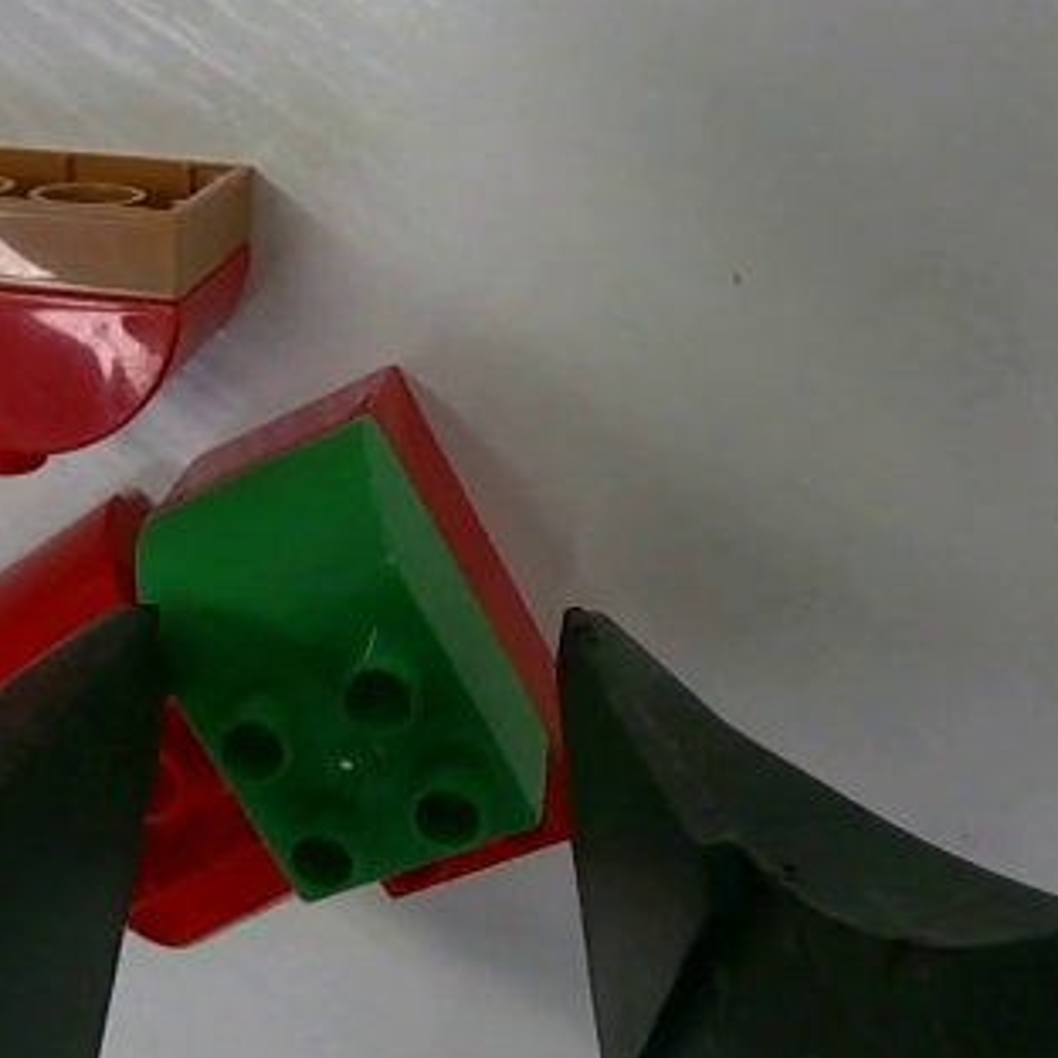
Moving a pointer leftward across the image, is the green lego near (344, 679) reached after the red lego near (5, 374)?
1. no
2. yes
1
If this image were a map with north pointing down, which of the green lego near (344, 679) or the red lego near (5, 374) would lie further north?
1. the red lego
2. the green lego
2
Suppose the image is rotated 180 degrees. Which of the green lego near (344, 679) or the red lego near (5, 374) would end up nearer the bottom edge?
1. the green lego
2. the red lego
2
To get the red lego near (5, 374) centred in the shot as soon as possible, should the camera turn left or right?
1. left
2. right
1
